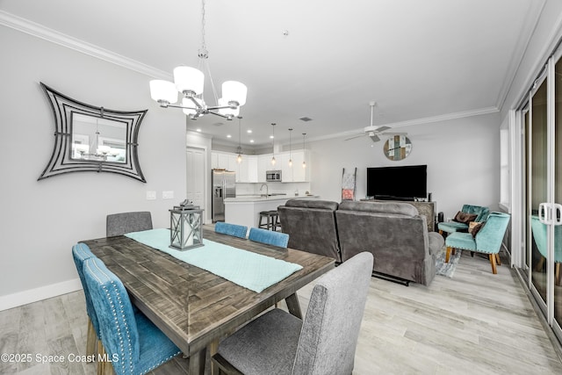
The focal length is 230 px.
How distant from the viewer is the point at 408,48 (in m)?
2.75

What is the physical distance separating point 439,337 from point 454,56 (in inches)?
125

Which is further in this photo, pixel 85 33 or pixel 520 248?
pixel 520 248

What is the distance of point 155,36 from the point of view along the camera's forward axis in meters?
2.54

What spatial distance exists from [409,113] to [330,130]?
6.80 ft

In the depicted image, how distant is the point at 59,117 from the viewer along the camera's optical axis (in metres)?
2.51

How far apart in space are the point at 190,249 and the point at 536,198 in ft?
11.8

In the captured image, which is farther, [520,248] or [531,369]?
[520,248]

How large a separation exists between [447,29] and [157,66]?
3485 millimetres

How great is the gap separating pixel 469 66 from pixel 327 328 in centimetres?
399

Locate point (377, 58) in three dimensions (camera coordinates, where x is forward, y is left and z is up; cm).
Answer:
(297, -123, 166)

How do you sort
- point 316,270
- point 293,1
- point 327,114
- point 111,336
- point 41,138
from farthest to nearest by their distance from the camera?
point 327,114
point 41,138
point 293,1
point 316,270
point 111,336

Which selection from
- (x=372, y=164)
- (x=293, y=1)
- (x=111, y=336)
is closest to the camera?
(x=111, y=336)

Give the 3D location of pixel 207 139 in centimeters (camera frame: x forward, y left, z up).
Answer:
(702, 223, 147)

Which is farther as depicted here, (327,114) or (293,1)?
(327,114)

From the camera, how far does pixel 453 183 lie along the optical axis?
5211mm

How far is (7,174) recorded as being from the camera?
2258mm

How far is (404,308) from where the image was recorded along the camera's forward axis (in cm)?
229

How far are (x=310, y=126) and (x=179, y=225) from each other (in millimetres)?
5144

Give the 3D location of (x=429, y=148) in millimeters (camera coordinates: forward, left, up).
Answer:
(5516, -3548, 921)

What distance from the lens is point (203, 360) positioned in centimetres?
107

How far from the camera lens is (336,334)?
0.83 meters

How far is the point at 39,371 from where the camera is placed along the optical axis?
153 cm
